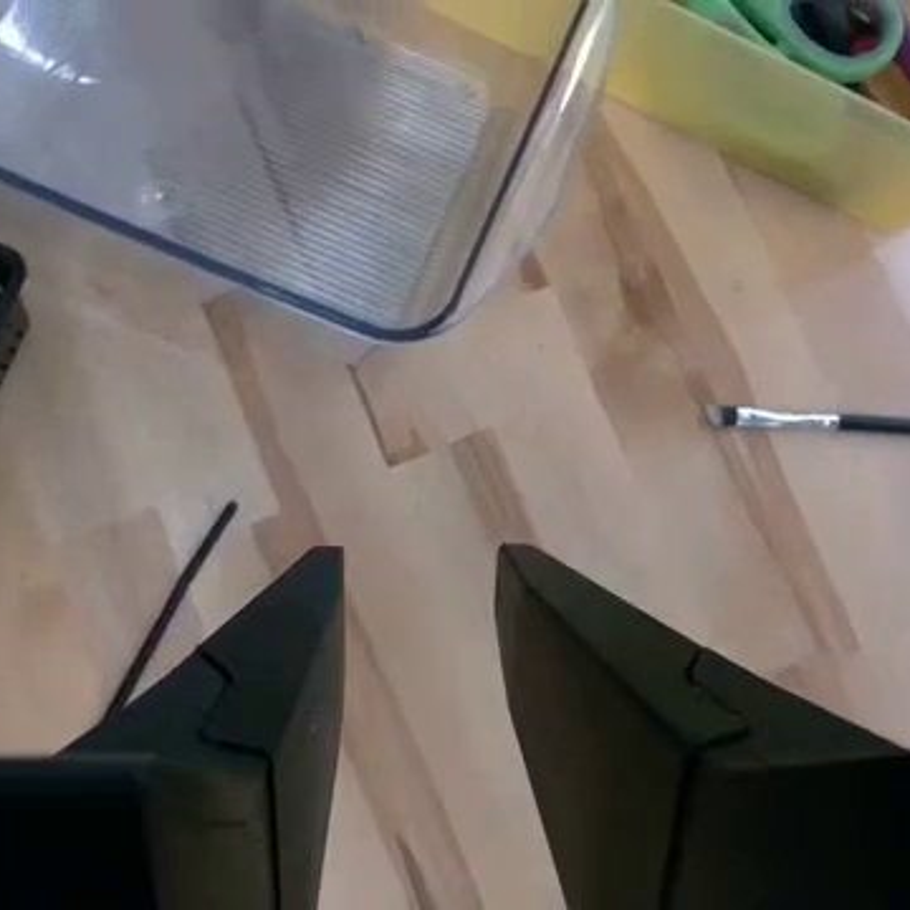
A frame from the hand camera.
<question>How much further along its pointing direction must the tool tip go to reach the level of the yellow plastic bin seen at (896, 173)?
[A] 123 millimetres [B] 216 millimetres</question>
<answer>[B]</answer>
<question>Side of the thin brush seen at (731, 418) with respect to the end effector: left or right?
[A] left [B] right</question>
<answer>[B]</answer>
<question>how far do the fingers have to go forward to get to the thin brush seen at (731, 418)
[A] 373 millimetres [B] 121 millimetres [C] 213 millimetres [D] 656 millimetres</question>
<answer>[C]</answer>
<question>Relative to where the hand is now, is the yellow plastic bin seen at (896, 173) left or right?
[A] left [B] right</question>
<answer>[B]</answer>
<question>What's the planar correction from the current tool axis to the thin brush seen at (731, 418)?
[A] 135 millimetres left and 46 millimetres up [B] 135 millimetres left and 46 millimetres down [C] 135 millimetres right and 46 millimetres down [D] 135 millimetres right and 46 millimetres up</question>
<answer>[C]</answer>
